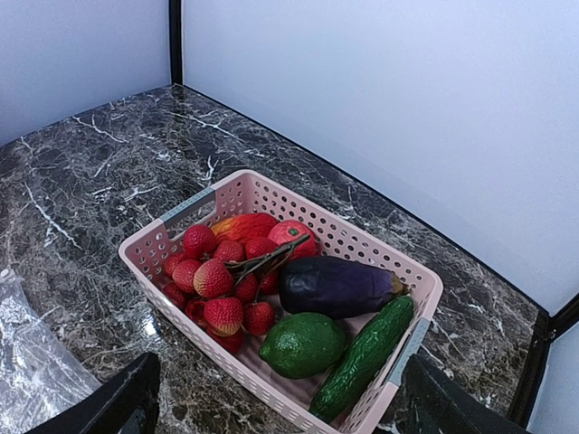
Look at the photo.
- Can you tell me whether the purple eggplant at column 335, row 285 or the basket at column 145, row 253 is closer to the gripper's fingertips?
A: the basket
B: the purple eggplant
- B
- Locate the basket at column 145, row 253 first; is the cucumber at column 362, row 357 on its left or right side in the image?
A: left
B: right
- B
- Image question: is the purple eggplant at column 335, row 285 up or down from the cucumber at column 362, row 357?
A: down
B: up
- B
